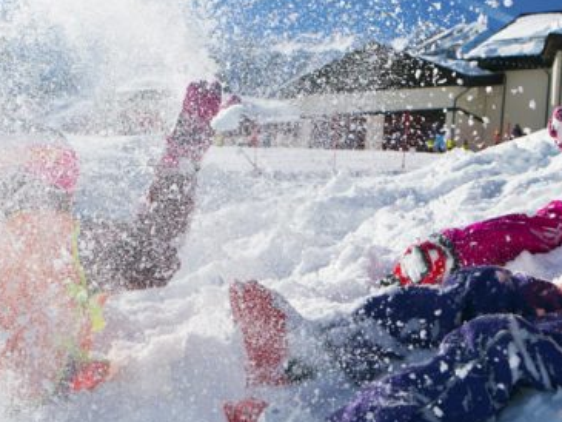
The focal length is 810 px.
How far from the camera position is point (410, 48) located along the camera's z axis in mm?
30125

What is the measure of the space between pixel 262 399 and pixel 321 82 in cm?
2600

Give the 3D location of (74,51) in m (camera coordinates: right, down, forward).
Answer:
(-0.99, -0.78, 4.30)

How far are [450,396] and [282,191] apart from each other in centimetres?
473

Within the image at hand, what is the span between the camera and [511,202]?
16.1 ft

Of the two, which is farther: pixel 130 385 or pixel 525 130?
pixel 525 130

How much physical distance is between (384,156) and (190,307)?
1190 cm

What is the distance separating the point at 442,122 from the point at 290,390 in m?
25.7

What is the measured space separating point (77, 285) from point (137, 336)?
53 centimetres

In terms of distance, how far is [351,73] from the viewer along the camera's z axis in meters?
29.7

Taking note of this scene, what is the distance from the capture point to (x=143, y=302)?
397 cm

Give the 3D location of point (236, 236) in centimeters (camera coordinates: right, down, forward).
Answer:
(-28, 17, 551)

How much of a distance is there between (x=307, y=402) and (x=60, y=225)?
113cm

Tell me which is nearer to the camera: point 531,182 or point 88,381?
point 88,381

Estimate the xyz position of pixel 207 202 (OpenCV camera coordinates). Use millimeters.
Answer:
(-544, -61, 6423)

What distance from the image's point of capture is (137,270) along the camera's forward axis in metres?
3.14

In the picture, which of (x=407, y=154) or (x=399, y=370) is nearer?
(x=399, y=370)

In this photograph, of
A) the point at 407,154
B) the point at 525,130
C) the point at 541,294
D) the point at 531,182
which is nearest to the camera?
the point at 541,294

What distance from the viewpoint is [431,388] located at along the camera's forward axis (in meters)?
2.02

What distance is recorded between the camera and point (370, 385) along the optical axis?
2109 mm

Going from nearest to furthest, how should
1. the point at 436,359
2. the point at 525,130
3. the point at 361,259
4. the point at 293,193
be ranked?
the point at 436,359 → the point at 361,259 → the point at 293,193 → the point at 525,130

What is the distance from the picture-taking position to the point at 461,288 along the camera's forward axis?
262cm

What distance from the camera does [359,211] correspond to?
18.2 ft
